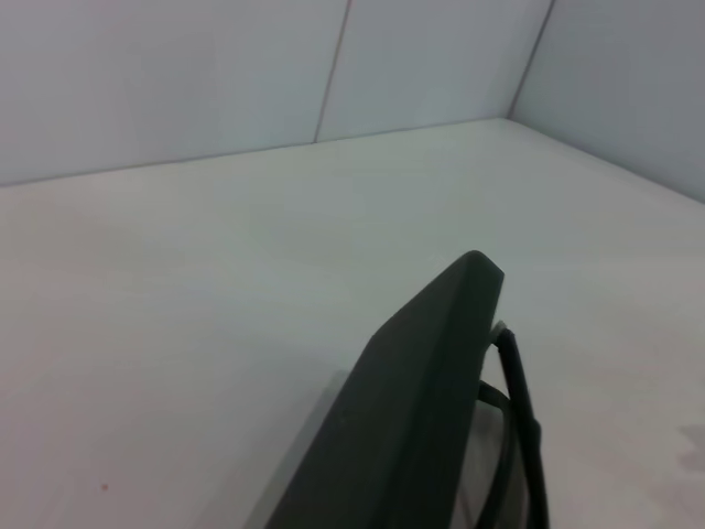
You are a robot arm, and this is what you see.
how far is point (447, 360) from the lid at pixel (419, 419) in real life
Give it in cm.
I get 3.0 cm.

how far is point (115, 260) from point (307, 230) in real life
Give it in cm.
I get 12.7 cm.

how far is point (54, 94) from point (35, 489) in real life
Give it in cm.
I get 22.3 cm.

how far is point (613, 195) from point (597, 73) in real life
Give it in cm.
I get 18.7 cm.

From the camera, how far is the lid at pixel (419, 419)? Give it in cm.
I'd estimate 16.2 cm.

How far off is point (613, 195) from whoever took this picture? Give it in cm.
Point (613, 195) sits about 68.2 cm away.

